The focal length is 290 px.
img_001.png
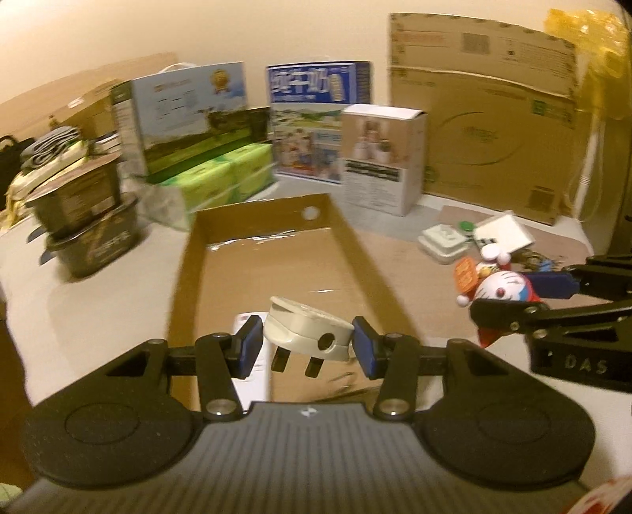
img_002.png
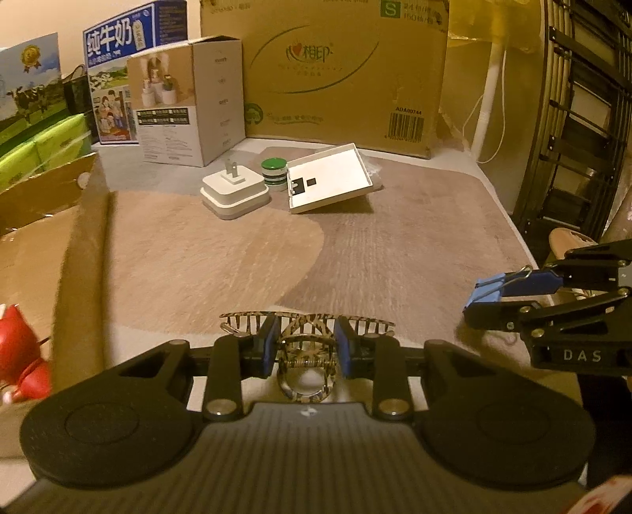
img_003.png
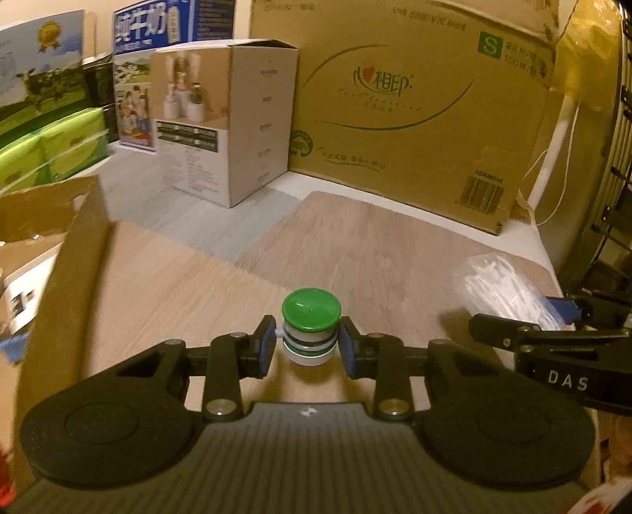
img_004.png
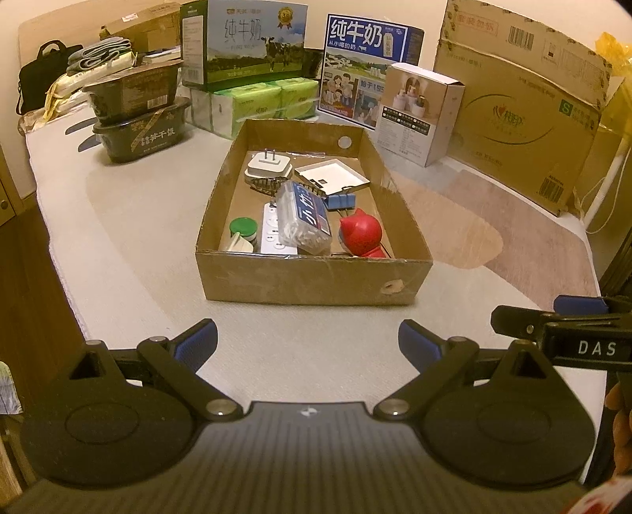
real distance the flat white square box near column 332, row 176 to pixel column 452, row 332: 12 inches
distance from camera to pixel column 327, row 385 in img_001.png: 10 inches
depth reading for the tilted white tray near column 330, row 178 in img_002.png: 12 inches
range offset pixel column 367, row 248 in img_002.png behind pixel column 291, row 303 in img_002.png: 2 inches
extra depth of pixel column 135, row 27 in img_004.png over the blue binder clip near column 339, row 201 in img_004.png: 18 inches
